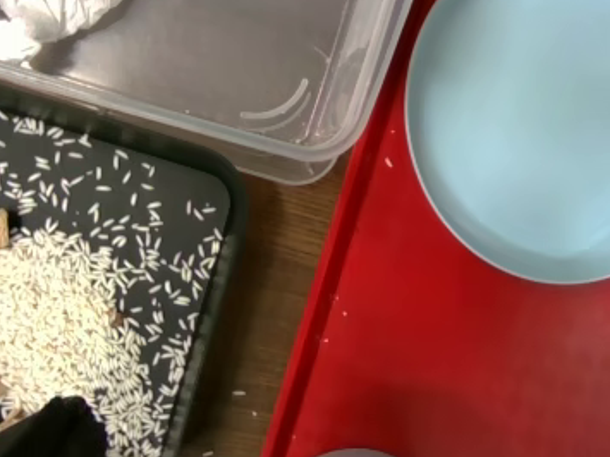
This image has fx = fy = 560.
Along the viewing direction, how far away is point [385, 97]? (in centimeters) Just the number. 28.9
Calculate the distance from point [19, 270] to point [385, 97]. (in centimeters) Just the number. 19.9
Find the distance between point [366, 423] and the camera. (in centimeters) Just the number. 30.3
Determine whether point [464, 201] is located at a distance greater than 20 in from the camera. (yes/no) no
